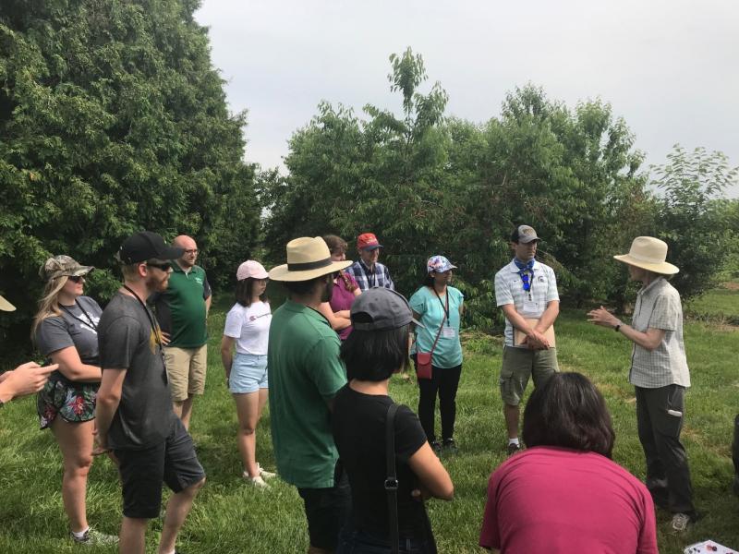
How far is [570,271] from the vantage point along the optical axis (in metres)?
16.3

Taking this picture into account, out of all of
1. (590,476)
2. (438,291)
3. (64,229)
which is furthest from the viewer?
(64,229)

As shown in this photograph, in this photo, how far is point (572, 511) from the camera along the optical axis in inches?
58.9

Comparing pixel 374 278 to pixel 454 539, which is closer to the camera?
pixel 454 539

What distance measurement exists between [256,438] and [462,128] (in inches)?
714

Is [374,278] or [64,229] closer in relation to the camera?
[374,278]

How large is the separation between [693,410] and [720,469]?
6.69 feet

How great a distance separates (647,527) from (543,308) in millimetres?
3361

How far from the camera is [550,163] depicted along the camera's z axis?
13844mm

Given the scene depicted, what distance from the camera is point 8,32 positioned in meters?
11.1

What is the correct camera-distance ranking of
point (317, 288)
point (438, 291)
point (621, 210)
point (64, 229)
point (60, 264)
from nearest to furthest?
1. point (317, 288)
2. point (60, 264)
3. point (438, 291)
4. point (64, 229)
5. point (621, 210)

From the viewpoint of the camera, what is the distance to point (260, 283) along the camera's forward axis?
4.42 m

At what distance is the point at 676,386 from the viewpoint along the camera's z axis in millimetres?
3621

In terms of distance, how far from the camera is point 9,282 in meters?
12.7

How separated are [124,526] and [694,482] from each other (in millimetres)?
4417

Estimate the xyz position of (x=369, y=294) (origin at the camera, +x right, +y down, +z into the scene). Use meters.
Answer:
(0.00, 0.07, 2.00)

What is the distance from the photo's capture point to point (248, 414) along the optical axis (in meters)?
4.32

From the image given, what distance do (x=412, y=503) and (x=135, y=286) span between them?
1824mm

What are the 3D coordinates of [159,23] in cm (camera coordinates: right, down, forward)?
(-661, -797, 1605)

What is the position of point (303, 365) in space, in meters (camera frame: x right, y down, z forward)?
(-0.30, 0.40, 2.32)

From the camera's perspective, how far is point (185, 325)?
4.66 metres

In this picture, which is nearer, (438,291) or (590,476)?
(590,476)

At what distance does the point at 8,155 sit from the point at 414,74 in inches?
400
